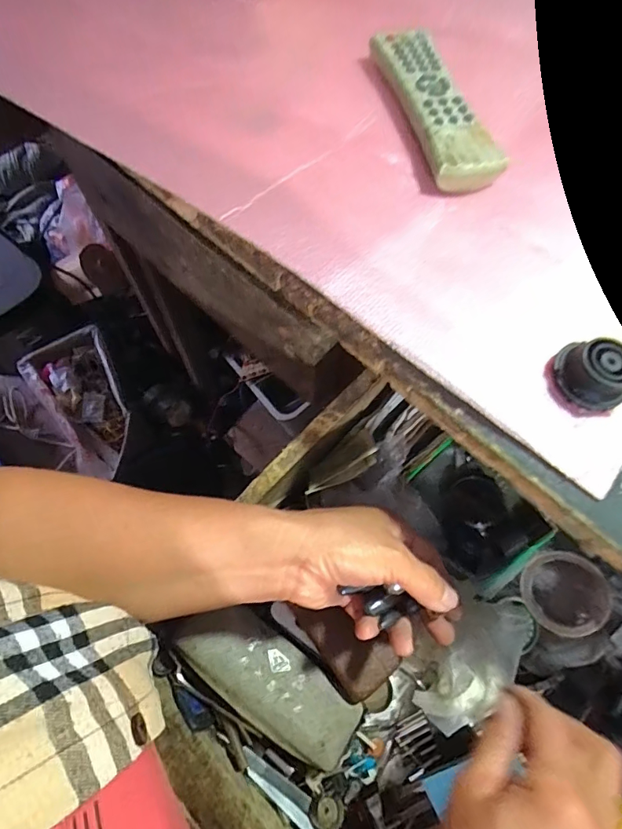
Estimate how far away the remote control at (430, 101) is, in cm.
32.8
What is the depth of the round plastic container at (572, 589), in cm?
35.3
